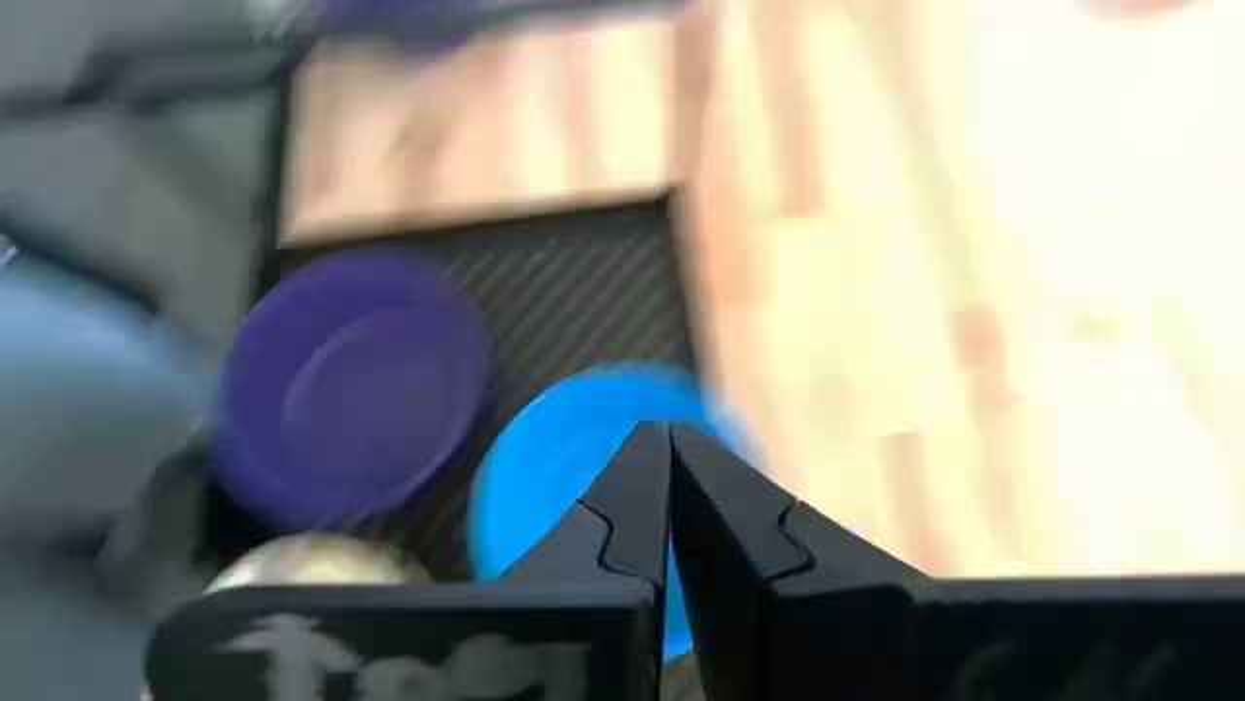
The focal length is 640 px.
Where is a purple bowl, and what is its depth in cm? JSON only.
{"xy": [356, 367], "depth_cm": 32.8}
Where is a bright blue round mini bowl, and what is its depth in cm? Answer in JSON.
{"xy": [559, 441], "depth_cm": 29.9}
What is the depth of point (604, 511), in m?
0.072
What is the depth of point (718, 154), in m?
0.376
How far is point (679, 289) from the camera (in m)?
0.348
